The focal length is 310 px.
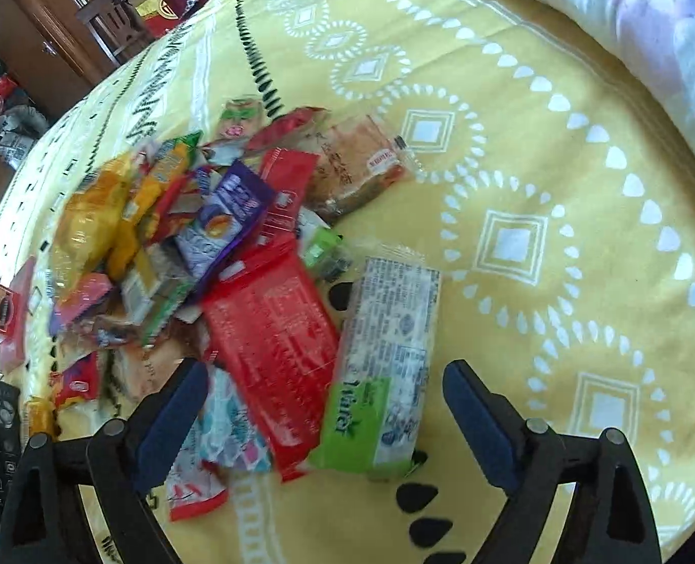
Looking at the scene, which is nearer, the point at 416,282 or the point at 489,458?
the point at 489,458

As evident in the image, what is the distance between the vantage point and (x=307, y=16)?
31.5 cm

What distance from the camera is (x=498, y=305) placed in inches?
5.75

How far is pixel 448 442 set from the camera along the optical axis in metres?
0.13

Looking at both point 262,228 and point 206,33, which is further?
point 206,33

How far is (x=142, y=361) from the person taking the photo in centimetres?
16.9

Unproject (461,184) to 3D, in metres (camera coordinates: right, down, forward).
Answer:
(0.070, -0.059, 0.175)

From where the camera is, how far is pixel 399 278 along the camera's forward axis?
146mm

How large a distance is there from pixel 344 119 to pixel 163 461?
0.25 meters

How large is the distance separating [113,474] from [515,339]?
0.17m

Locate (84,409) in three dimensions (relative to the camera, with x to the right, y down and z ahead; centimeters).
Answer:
(-23.4, 11.8, 18.7)

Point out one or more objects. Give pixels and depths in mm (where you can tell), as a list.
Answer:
- red flat packet (272, 345): 151 mm
- pale rolled quilt (606, 6)

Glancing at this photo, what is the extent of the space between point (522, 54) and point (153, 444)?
0.32 metres

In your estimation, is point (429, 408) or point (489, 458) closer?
point (489, 458)

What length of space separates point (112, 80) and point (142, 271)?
103.5cm

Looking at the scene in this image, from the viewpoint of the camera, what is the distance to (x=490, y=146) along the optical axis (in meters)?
0.17

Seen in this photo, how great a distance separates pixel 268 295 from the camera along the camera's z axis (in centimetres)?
15.7

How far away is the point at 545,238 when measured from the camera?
0.15m
